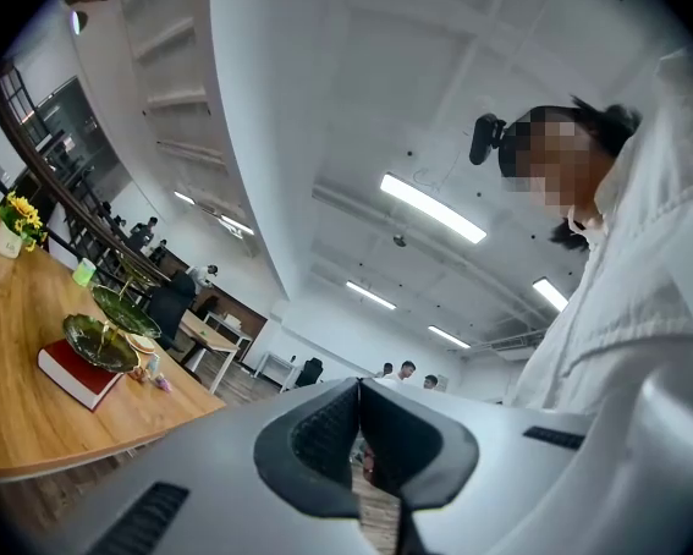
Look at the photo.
Tell me the distance between the camera and pixel (326,240). Use meters. Answer in JSON.
Answer: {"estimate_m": 4.17}
Tell me the distance between the camera and pixel (342,146). Use meters. Answer in JSON.
Answer: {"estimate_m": 2.40}
Tell me the distance between the camera and pixel (511,300). Use meters. Answer in JSON.
Answer: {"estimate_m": 2.83}
Tell me the distance between the camera and pixel (269,243). Use meters. Answer in JSON.
Answer: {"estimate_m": 2.70}
Tell me the distance between the camera and pixel (352,164). Use meters. Answer in JSON.
Answer: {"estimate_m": 2.59}
